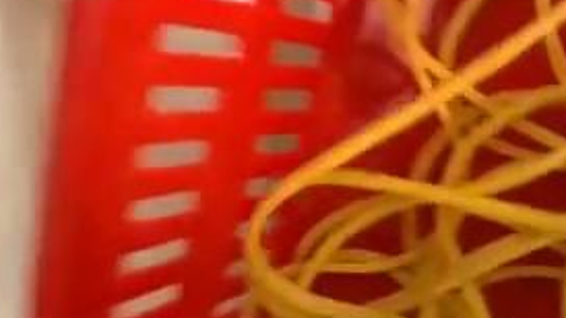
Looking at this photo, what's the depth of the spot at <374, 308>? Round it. The camera is 4 inches from the spot at <374, 308>.
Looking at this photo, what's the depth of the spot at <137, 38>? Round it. The camera is 3 inches from the spot at <137, 38>.
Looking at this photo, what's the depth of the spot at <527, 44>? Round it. The camera is 4 inches from the spot at <527, 44>.
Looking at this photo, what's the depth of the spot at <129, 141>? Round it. The camera is 3 inches from the spot at <129, 141>.
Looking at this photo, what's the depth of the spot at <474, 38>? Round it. The camera is 4 inches from the spot at <474, 38>.
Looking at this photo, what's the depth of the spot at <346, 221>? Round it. The camera is 4 inches from the spot at <346, 221>.
